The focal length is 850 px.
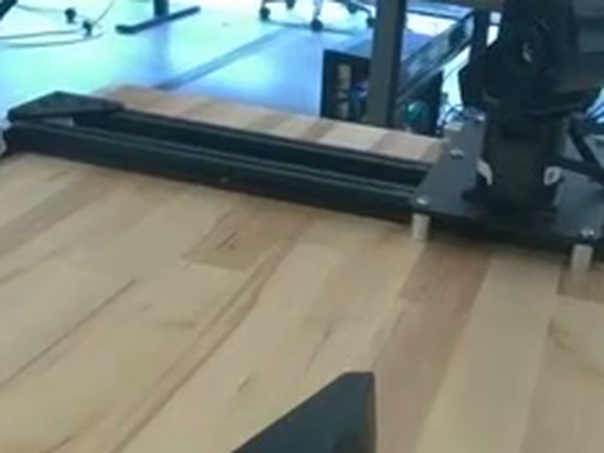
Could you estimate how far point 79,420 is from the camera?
37.6 centimetres

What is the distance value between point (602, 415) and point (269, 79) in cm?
331.1

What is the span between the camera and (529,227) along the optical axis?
0.52 meters

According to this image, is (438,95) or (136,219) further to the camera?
(438,95)

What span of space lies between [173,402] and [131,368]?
0.116 feet

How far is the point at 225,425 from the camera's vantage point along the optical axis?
0.37 meters

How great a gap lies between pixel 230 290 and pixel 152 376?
0.292 feet

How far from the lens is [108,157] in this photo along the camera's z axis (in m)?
0.64

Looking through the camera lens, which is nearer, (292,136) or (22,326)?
(22,326)

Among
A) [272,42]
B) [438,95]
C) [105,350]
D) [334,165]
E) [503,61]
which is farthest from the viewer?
[272,42]

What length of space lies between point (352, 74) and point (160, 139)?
1.75 m

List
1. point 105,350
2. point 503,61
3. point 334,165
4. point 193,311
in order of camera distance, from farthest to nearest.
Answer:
point 334,165 > point 503,61 > point 193,311 > point 105,350

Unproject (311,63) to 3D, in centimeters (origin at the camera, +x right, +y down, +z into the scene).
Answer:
(5.4, -73.1, 386.4)

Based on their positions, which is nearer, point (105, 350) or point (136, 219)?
point (105, 350)

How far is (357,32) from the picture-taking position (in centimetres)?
417.7

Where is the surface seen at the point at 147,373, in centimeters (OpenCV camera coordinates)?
(-7.0, 6.8, 40.8)

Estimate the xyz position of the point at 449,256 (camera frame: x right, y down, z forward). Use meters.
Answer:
(0.094, 0.019, 0.528)

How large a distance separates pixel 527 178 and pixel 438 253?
0.07 meters

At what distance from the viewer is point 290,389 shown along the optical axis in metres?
0.40

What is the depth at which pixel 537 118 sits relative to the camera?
51.0 centimetres

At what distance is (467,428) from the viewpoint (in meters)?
0.37

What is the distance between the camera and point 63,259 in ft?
1.67

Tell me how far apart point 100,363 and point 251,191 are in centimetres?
21.8
